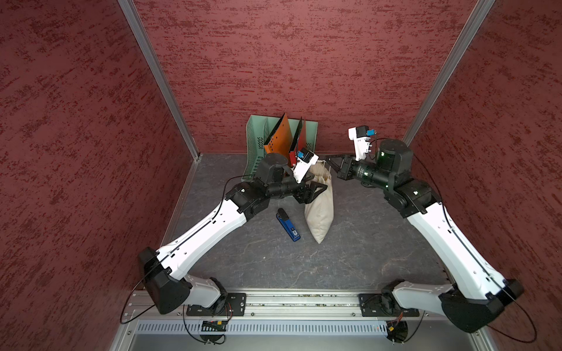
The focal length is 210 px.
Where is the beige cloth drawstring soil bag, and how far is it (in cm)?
(319, 211), 80.6 cm
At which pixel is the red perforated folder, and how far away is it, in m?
(299, 143), 0.837 m
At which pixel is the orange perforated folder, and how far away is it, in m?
(282, 139), 0.956 m
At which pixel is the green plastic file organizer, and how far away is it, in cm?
(259, 128), 105.2 cm
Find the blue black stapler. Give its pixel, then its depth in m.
(287, 224), 0.913 m
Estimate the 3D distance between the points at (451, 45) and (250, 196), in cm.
96.8
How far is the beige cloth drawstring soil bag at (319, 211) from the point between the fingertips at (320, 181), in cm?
18.4
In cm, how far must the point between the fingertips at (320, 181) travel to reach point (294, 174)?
10.1
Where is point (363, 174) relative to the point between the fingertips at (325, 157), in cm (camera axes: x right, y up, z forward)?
7.9, -5.1, -9.6
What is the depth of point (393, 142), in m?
0.486
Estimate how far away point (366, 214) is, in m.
0.993
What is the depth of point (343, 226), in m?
0.955
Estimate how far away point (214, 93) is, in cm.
97.7
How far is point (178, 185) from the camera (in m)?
1.091
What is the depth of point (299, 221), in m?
0.967
